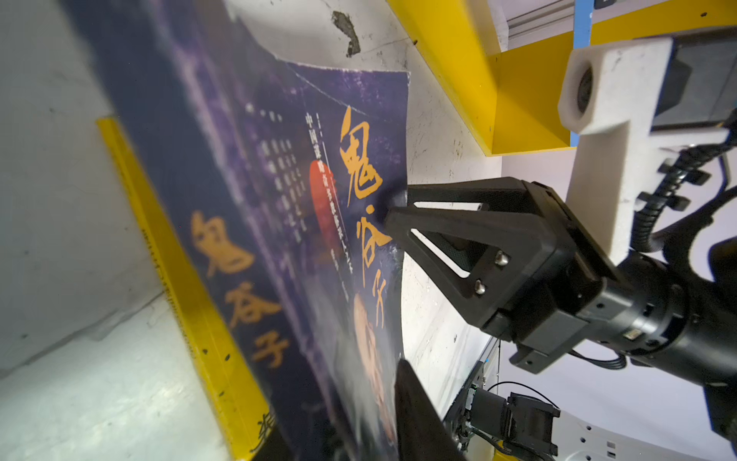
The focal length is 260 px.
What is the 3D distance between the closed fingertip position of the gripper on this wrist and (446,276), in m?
0.080

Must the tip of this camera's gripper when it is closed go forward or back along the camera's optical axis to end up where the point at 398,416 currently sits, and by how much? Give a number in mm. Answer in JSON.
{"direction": "back", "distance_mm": 18}

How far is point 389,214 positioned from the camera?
0.150 m

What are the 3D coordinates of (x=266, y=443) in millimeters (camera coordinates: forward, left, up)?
(61, 22, -48)

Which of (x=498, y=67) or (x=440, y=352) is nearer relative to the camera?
(x=440, y=352)

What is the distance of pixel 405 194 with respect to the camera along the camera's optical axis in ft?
0.553

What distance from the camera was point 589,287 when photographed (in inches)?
4.40

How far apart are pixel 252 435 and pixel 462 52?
1.453ft

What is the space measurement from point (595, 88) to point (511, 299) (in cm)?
9.7

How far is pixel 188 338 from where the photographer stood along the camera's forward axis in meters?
0.121

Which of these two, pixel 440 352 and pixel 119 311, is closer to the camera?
pixel 119 311

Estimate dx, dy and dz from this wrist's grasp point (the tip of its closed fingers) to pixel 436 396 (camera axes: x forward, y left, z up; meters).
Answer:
(0.287, -0.110, -0.182)

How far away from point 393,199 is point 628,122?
4.29 inches

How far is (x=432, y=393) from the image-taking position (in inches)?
14.46

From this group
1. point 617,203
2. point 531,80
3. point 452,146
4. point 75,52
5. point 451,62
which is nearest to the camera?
point 75,52

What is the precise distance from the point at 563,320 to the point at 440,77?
29.0cm

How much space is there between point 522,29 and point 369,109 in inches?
29.77

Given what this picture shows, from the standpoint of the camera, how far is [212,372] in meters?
0.127

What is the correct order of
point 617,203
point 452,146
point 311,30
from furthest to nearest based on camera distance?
point 452,146, point 311,30, point 617,203

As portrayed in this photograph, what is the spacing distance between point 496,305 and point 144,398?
0.561 feet

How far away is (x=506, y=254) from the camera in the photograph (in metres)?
0.131

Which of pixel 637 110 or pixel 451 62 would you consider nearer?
pixel 637 110

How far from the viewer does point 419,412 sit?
68 mm

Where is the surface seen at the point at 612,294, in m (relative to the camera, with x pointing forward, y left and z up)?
(0.106, -0.103, -0.026)

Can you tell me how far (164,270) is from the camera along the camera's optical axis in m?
0.111

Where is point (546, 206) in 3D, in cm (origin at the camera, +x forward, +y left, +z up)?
(14.5, -10.4, 1.1)

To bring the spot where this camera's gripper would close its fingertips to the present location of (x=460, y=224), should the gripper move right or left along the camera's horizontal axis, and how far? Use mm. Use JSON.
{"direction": "right", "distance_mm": 51}
